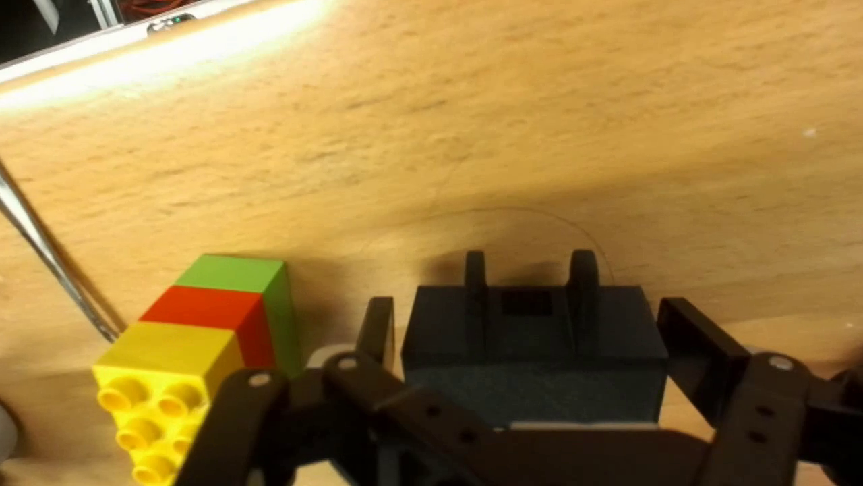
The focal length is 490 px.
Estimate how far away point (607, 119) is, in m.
0.140
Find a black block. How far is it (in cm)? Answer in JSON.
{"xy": [537, 353], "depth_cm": 13.3}
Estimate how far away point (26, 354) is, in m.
0.223
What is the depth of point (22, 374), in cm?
23.2
